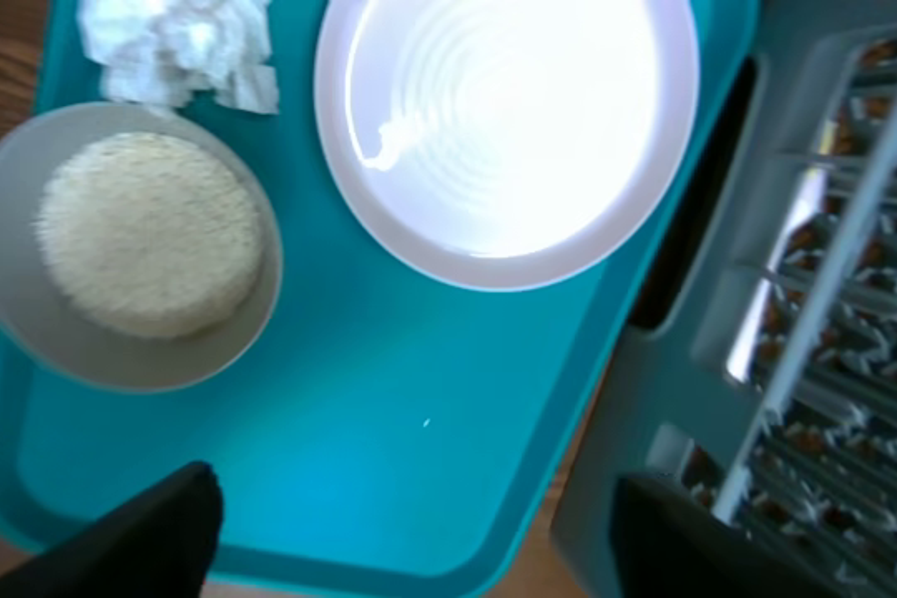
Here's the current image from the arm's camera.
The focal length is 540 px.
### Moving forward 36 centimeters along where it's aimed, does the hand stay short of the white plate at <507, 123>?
no

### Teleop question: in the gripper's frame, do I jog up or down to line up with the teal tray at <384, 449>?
down

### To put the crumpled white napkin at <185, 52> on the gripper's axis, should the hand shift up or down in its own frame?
up

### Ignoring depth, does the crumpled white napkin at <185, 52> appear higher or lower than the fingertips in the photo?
higher

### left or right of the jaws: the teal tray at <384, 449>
left

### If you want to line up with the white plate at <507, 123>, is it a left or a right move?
right

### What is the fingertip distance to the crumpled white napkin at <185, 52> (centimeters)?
approx. 19.2 centimeters

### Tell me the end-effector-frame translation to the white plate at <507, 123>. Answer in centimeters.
4.6 centimeters right, 3.3 centimeters up, 21.1 centimeters forward

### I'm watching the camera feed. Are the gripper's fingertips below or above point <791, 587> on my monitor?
above

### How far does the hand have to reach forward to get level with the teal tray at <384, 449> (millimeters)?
approx. 174 millimeters

